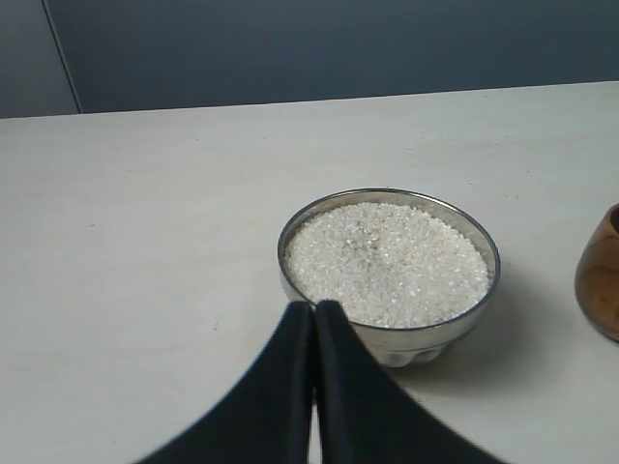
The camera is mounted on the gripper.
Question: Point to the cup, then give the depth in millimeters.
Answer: (602, 283), 293 millimetres

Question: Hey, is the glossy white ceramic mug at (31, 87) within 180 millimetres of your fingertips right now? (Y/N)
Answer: not in view

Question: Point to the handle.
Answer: can't see any handle

